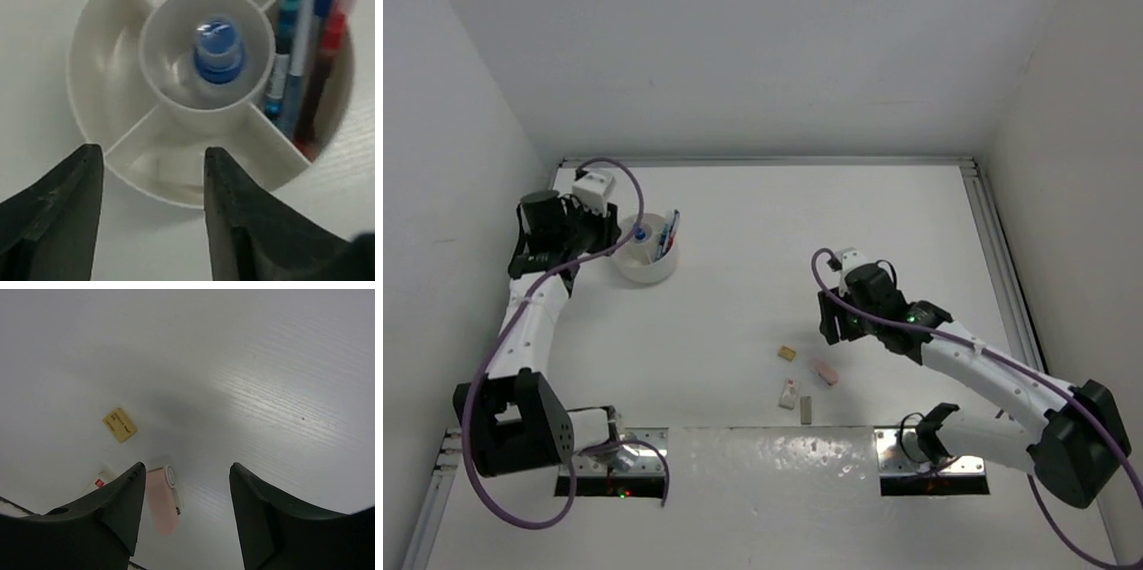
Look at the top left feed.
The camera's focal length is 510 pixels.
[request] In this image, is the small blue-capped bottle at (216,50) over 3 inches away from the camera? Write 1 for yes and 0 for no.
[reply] 1
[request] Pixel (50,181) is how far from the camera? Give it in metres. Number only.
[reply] 0.112
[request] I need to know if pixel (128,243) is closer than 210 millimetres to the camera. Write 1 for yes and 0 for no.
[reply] 0
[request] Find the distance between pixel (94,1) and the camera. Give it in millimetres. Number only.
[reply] 272
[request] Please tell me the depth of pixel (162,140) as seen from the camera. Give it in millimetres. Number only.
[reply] 284
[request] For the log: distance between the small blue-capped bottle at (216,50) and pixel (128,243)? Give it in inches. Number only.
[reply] 7.3
